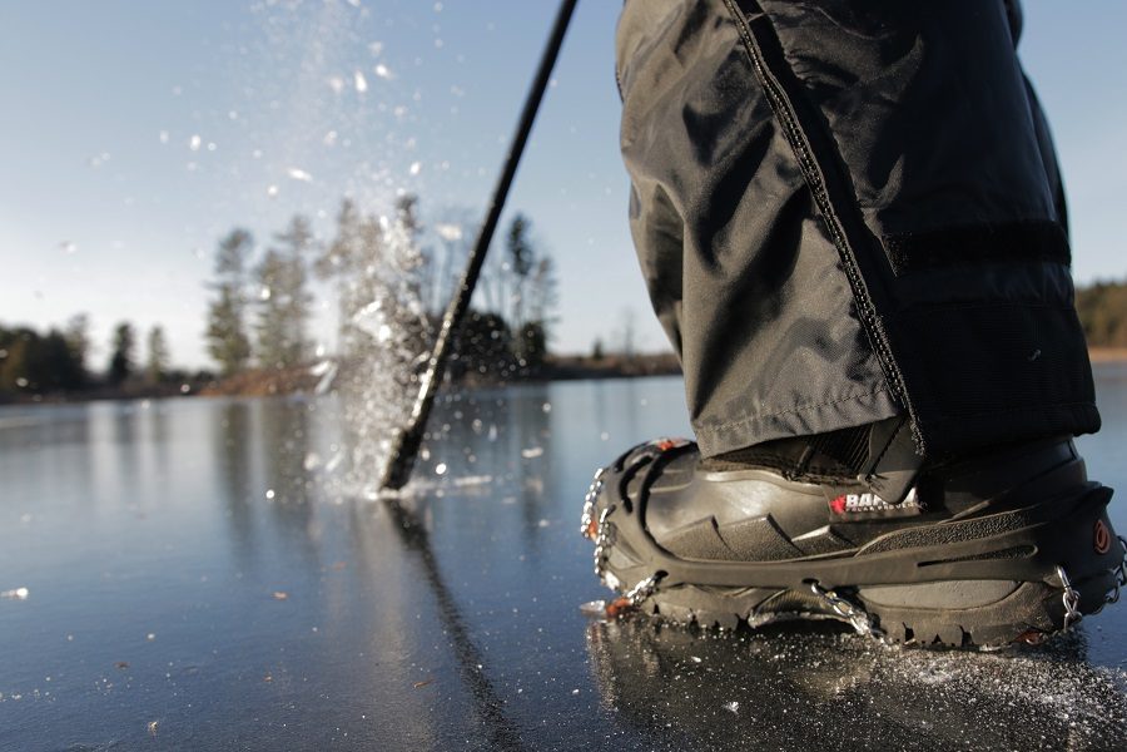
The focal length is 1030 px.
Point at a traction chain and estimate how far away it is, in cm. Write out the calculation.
Position in the image: (848, 612)
Opposite edges: (810, 583), (882, 637)
Apparent size = √((882 - 810)² + (637 - 583)²) = 90 px
Physical size ≈ 4.8 cm
Distance from the camera = focal length × physical size / apparent size = 1030 × 4.8 / 90 = 54.9 cm
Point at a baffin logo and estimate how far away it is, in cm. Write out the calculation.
Position in the image: (869, 503)
Opposite edges: (830, 504), (917, 501)
Apparent size = √((917 - 830)² + (504 - 501)²) = 87 px
Physical size ≈ 4.7 cm
Distance from the camera = focal length × physical size / apparent size = 1030 × 4.7 / 87 = 55.6 cm
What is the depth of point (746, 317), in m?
0.562
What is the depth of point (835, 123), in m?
0.528
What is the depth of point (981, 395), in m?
0.510
